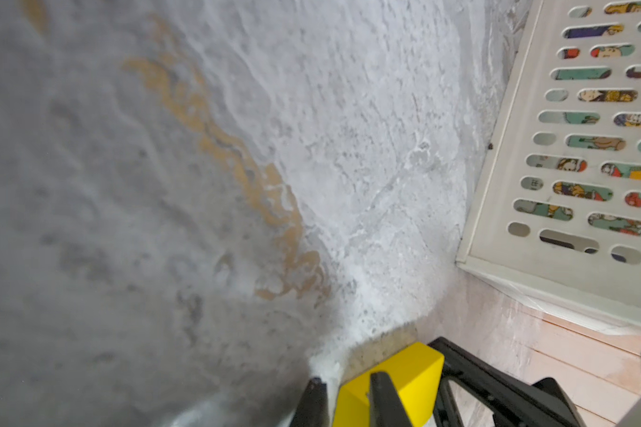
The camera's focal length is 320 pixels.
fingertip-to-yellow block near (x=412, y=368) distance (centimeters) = 5
